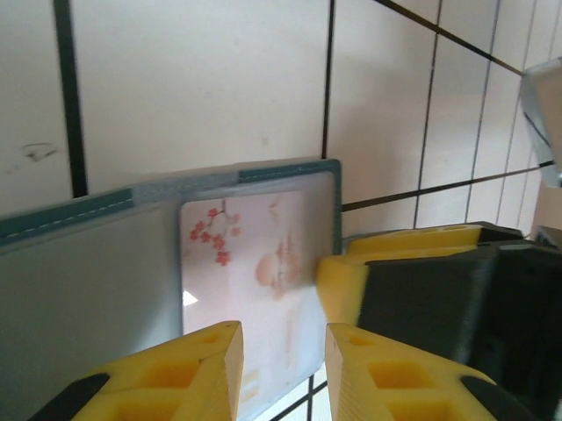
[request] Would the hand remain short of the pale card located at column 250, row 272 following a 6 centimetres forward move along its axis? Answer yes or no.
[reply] no
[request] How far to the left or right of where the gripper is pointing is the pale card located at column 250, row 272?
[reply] 1.3 centimetres to the left
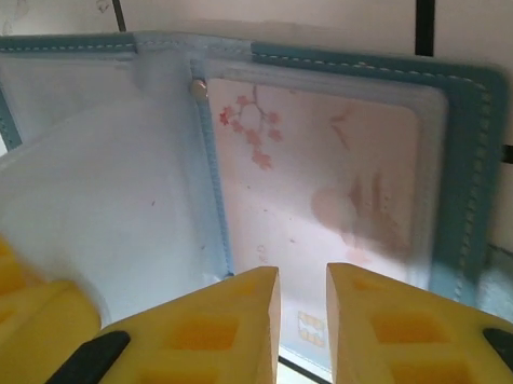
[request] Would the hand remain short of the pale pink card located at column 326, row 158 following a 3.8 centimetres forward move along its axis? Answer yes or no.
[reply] no
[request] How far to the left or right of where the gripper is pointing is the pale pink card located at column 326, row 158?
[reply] 0.6 centimetres to the right
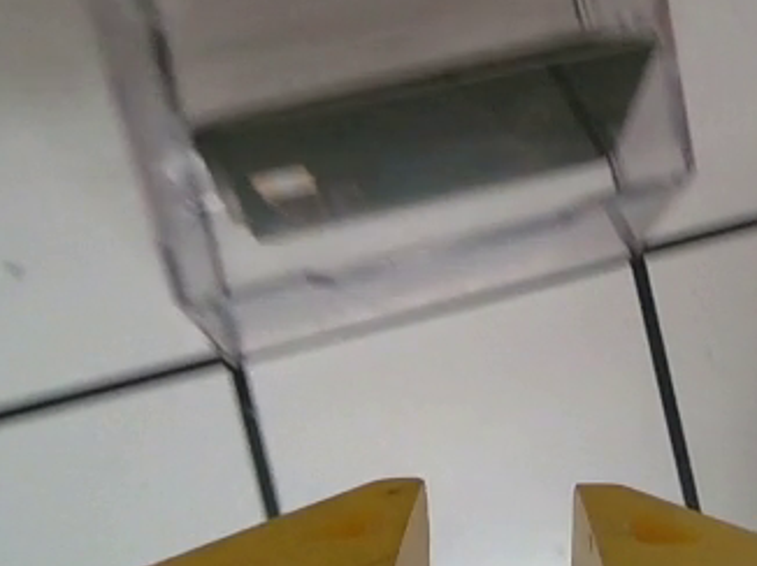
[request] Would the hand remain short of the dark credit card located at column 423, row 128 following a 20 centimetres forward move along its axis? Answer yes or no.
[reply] no
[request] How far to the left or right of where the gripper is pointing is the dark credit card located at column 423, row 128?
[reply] 1.4 centimetres to the left
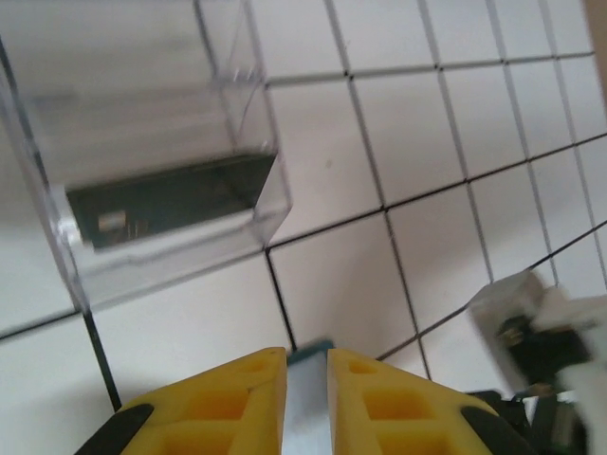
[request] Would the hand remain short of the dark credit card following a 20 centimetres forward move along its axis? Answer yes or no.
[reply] no
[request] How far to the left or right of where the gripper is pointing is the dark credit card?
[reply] 6.1 centimetres to the left
